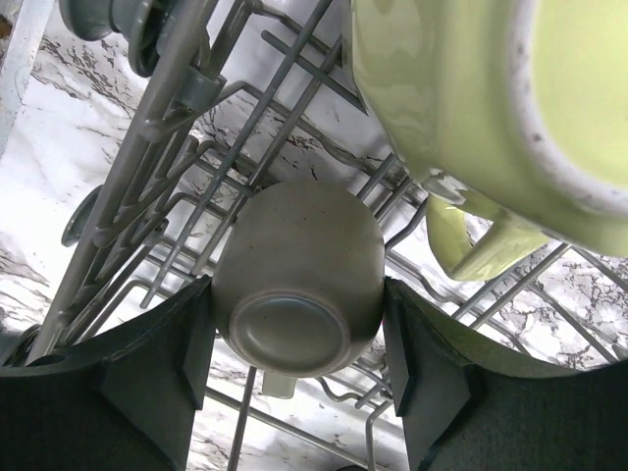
Prompt: Guess how far point (553, 245) is from the lens.
Response: About 0.189 meters.

Prompt: Length of the straight line joining point (553, 245) and point (502, 455)?
Response: About 0.161 meters.

Prompt: From the camera, how far is point (296, 244)?
Response: About 0.121 meters.

